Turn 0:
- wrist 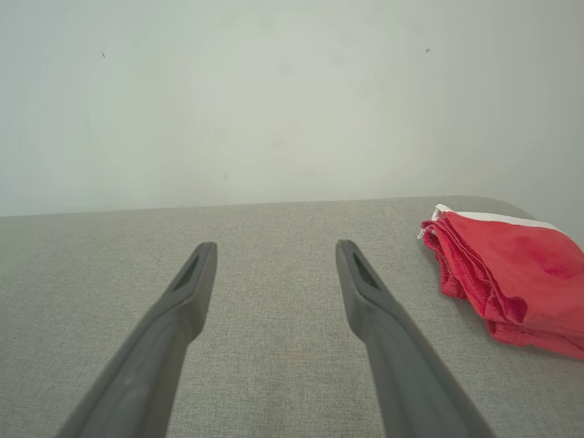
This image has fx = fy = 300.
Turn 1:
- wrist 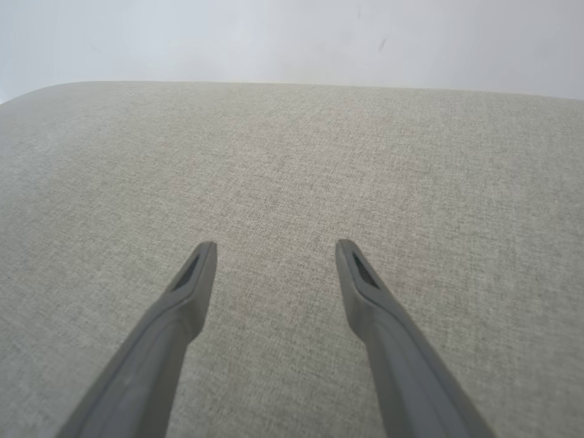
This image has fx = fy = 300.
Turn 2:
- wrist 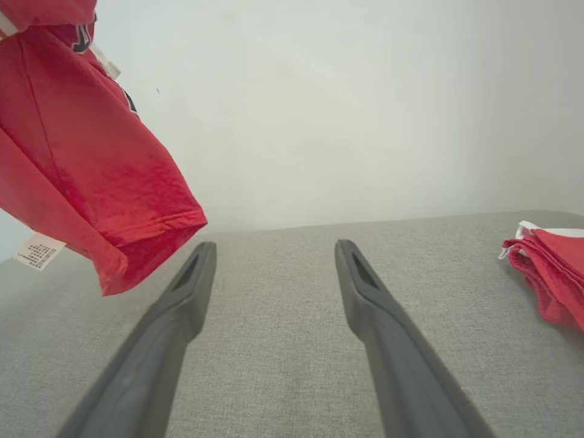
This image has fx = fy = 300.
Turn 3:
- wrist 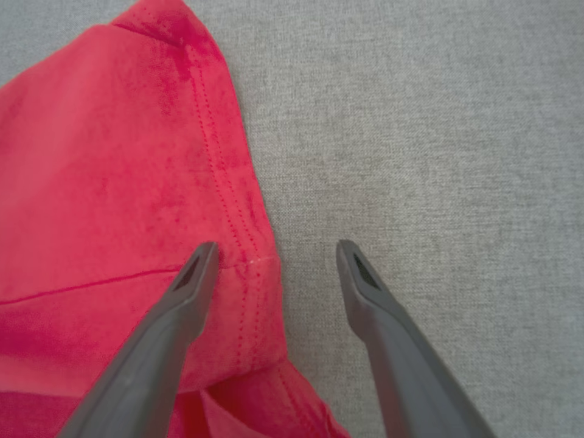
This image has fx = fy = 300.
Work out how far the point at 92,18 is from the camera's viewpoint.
Roughly 6.6 inches from the viewpoint.
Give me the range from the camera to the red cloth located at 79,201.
4.4 inches.
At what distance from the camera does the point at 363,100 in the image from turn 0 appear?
I'd say 21.8 inches.
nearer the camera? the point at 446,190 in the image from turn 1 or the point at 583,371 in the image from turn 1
Should be the point at 583,371 in the image from turn 1.
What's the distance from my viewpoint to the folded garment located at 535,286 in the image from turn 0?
Maybe 8.9 inches.
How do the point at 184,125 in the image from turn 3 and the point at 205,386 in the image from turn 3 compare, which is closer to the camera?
Looks like the point at 205,386 in the image from turn 3.
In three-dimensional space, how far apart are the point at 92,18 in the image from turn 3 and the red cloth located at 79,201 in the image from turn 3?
~4.9 inches
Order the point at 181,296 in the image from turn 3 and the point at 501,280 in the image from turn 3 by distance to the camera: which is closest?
The point at 181,296 in the image from turn 3 is the nearer one.
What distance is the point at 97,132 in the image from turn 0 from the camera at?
It's roughly 24.0 inches from the lens.
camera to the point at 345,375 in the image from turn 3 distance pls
It's roughly 4.4 inches from the lens.
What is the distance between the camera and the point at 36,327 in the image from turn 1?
4.5 inches or so.
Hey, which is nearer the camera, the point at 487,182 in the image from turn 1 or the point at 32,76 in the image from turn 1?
The point at 487,182 in the image from turn 1 is nearer the lens.
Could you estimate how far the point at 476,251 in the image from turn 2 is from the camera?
Somewhere near 13.3 inches.
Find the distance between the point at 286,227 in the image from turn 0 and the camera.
Roughly 15.4 inches from the viewpoint.
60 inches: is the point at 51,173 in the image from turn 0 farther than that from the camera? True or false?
False.
